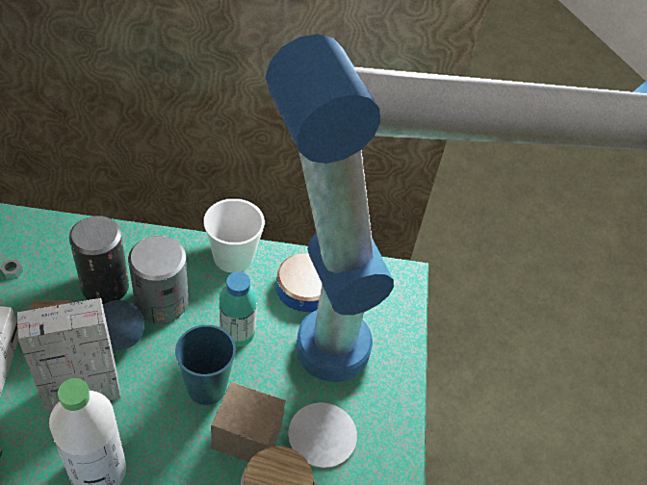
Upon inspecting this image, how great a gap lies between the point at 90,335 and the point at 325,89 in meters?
0.415

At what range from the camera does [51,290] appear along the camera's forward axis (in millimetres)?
1084

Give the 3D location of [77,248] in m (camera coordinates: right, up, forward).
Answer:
(-0.315, -0.008, 0.985)

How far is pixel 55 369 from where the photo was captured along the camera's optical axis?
896 mm

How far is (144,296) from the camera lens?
3.334 feet

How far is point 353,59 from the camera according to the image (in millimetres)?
1133

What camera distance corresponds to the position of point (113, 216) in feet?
4.815

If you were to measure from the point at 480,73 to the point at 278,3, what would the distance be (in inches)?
75.17

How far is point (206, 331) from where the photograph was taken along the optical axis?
0.968 metres

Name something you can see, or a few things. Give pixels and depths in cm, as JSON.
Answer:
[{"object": "can", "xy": [99, 259], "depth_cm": 99.3}, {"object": "box", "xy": [246, 421], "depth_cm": 91.6}, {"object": "cup", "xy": [205, 358], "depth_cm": 100.5}]

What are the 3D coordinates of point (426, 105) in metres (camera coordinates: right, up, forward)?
(0.093, 0.124, 0.700)

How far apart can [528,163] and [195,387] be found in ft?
6.153

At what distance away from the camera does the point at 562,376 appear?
2.060 meters

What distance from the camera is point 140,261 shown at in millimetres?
995

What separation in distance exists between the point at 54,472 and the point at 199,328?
0.241 meters
